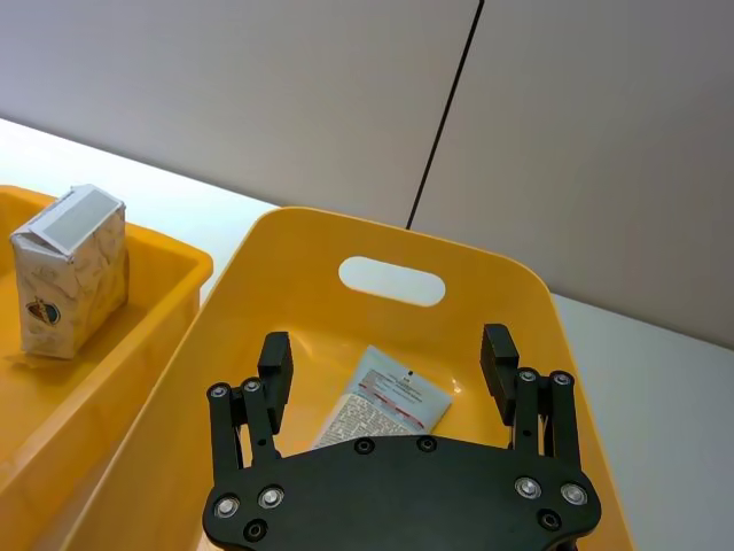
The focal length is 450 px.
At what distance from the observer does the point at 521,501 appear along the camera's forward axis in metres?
0.102

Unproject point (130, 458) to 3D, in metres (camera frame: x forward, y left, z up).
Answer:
(0.166, 0.089, -0.069)

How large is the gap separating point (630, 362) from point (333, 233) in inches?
11.75

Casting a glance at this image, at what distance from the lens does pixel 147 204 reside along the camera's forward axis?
1.428 feet

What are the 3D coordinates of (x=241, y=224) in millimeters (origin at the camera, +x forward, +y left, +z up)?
(444, 126, 49)

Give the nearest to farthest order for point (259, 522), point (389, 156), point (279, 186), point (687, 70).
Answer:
point (259, 522) < point (687, 70) < point (389, 156) < point (279, 186)

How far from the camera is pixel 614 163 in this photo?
35.3 cm

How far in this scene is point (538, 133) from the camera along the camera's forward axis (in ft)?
1.162

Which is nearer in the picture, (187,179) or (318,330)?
(318,330)

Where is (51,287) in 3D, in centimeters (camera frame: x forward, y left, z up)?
(24.8, 17.7, -0.7)

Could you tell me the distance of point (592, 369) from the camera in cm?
38.0

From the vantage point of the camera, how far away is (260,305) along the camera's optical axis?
0.299m

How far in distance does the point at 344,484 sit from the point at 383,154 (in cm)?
33.3

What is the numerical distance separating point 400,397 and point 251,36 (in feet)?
1.021

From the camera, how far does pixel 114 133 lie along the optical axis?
0.473m

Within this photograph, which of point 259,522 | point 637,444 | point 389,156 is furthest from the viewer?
point 389,156

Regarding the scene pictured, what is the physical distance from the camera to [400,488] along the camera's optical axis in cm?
10.6

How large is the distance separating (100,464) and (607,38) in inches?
16.38

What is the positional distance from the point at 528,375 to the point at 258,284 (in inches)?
7.31

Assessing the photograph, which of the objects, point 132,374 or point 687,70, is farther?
point 687,70

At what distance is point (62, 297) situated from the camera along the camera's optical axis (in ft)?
0.838

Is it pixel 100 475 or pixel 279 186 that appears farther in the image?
pixel 279 186

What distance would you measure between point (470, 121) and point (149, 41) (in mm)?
291
